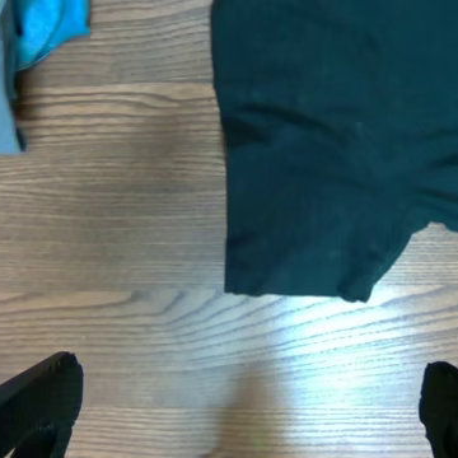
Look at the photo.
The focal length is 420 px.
How far does the black garment at pixel <421, 112> sit from the gripper fingertips, in cm? Tell me briefly. Answer: Distance is 25.3 cm.
